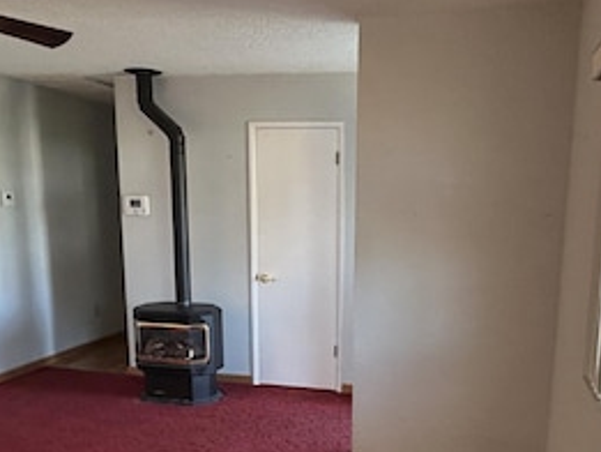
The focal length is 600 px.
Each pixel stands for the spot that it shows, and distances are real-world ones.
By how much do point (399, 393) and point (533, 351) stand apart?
75cm

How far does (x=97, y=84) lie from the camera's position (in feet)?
17.9

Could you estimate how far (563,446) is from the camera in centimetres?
241

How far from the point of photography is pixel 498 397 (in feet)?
9.91

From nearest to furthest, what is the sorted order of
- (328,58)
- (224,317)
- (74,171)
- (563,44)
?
(563,44)
(328,58)
(224,317)
(74,171)

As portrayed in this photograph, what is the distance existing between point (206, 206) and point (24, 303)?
72.8 inches

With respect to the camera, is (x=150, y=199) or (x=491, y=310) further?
(x=150, y=199)

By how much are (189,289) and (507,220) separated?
273 cm

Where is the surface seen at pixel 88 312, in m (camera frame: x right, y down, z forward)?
(-2.05, 0.90, 6.13)

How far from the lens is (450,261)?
3.08 m

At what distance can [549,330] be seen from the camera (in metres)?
2.93

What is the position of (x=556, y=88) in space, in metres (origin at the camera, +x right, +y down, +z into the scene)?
(1.24, -0.64, 2.89)

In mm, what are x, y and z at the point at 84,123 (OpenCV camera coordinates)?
(-1995, -903, 6132)

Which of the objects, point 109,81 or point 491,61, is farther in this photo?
point 109,81

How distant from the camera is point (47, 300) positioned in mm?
5608

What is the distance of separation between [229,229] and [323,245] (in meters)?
0.79

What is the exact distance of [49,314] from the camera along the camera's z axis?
5629 mm

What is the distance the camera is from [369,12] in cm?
310

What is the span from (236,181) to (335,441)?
2.18m

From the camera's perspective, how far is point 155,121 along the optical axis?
15.5ft

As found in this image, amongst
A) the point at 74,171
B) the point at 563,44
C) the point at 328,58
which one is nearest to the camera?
the point at 563,44

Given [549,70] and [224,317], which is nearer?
[549,70]

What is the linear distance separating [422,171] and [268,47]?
4.44 feet
